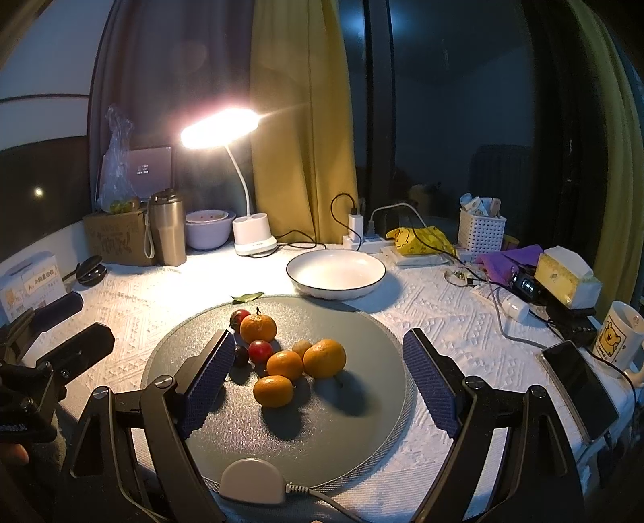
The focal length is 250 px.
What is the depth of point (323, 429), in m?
0.185
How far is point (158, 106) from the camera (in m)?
0.492
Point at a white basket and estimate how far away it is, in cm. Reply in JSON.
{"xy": [479, 233], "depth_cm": 47.5}
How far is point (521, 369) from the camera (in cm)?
21.3
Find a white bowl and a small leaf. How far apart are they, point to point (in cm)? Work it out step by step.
White bowl: pixel (334, 273), depth ~ 47.5 cm
Small leaf: pixel (244, 298), depth ~ 39.2 cm
Offset across the image ~ 15.5 cm
Depth offset = 47.5 - 39.2 = 8.3 cm
Distance = sqrt(offset across the image**2 + depth offset**2) = sqrt(15.5**2 + 8.3**2) = 17.6 cm
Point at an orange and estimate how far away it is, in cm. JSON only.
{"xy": [271, 391], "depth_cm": 19.7}
